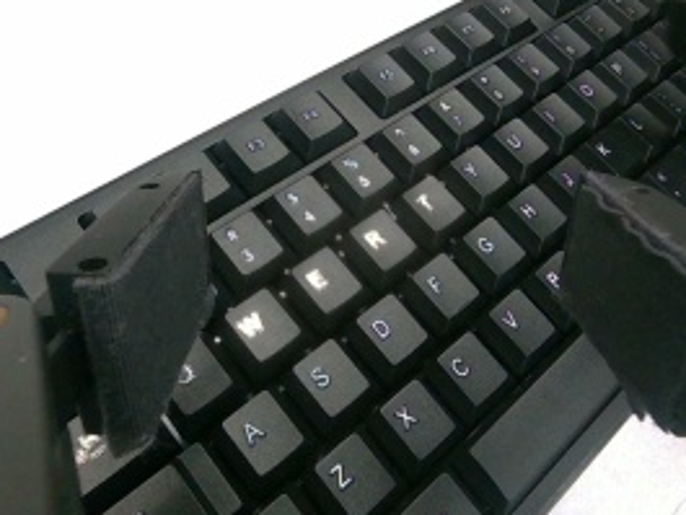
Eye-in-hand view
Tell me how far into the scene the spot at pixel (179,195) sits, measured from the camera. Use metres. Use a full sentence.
From where the picture was taken, the spot at pixel (179,195) is about 0.097 m away.
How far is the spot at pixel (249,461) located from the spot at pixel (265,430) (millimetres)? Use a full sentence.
The segment joining the spot at pixel (249,461) and the spot at pixel (265,430) has a length of 7 mm.
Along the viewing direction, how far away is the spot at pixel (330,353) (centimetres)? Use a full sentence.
The range from the camera to the spot at pixel (330,353) is 12.8 cm.
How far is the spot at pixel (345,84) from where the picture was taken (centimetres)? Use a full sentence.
The spot at pixel (345,84) sits 16.8 cm from the camera.
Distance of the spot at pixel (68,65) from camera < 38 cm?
yep
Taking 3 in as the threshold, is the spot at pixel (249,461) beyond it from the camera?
yep
